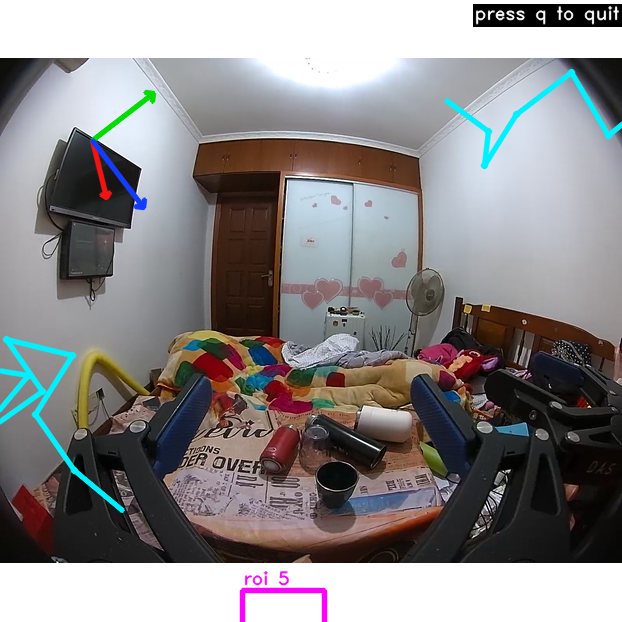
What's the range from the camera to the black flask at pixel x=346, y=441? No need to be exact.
~47 centimetres

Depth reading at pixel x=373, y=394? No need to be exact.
~87 centimetres

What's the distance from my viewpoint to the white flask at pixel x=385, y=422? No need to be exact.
~51 centimetres

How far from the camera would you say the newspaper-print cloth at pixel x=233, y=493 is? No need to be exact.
~34 centimetres

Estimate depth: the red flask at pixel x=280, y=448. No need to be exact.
~43 centimetres

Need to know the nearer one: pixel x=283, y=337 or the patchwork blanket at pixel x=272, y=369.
the patchwork blanket at pixel x=272, y=369

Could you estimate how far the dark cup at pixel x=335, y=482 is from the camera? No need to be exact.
~35 centimetres

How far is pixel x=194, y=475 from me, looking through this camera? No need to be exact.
~37 centimetres

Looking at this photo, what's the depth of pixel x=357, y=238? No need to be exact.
~236 centimetres

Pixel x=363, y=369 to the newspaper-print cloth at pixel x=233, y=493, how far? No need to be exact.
~76 centimetres

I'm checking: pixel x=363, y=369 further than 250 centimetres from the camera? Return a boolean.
false

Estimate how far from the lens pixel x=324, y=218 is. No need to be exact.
~232 centimetres

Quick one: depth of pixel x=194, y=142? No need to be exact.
~194 centimetres

